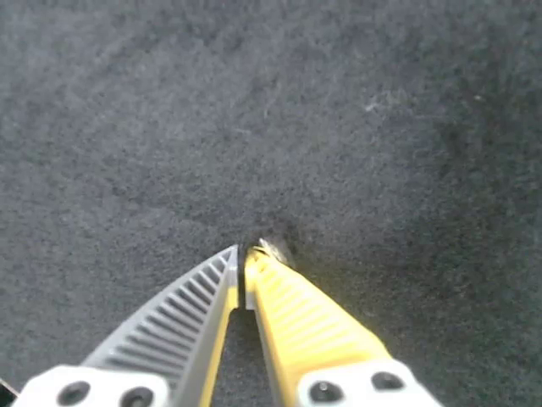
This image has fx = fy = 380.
[request] Depth of pixel (240, 362) minus depth of pixel (168, 132)? [centimeters]
[reply] 2.6 centimeters.
[request] Find the real distance, not the image one, between pixel (168, 132) and pixel (240, 362). [centimeters]
[reply] 7.8 centimeters.
[request] Work out how far pixel (231, 179) is from the camera's viewpoint. [centimeters]
[reply] 10.5 centimeters.
[request] Tell me the distance from the viewpoint to pixel (525, 225). [centimeters]
[reply] 10.7 centimeters.
